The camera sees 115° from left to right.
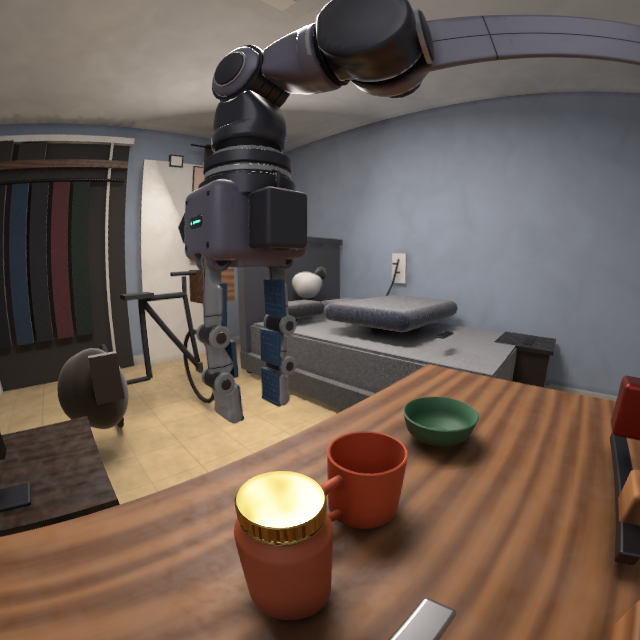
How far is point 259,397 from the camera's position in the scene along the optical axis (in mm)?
2474

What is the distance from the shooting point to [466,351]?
1936mm

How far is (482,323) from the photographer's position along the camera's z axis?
2705 millimetres

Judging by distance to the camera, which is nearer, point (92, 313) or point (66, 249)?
point (66, 249)

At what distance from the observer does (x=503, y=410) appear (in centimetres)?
57.2

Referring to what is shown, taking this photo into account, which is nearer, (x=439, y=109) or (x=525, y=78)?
(x=525, y=78)

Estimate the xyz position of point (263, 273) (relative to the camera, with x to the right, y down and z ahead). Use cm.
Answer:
(-53.3, -43.9, 296.3)

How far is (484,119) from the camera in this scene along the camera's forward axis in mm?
2316

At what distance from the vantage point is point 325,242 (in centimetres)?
348.9

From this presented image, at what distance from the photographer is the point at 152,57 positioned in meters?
1.60

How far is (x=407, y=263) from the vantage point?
3181 mm

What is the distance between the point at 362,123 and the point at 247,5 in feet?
7.29

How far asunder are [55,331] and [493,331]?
13.635ft

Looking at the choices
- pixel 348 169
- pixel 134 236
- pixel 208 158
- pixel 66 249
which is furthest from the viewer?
pixel 348 169

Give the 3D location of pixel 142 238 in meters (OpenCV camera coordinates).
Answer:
(-1.877, -0.862, 2.946)

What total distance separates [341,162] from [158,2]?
2.81m

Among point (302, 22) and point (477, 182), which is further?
point (477, 182)

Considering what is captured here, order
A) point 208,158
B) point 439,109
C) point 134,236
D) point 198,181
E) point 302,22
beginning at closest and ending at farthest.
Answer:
point 208,158, point 302,22, point 439,109, point 134,236, point 198,181

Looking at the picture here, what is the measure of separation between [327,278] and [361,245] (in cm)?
54.4

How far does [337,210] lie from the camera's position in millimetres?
3718

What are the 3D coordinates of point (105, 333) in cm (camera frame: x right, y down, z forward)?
(-225.1, 14.2, 283.0)

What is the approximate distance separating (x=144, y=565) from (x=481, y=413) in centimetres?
61.7

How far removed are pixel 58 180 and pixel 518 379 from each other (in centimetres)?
439.1
